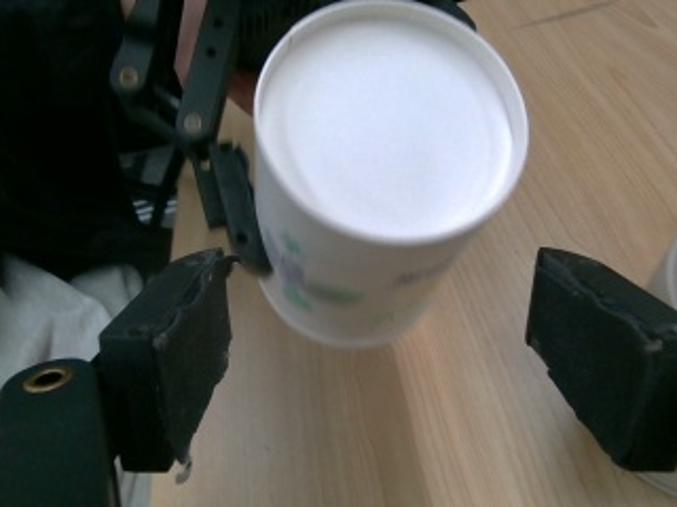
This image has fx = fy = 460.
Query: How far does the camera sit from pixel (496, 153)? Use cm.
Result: About 9.5 cm.
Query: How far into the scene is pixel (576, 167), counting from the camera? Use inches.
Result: About 11.6 in.
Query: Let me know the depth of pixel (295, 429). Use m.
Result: About 0.234 m.
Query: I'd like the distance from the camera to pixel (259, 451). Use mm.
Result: About 232 mm.
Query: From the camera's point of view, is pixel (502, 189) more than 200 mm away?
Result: No.
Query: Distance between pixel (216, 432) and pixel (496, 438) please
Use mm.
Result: About 141 mm.
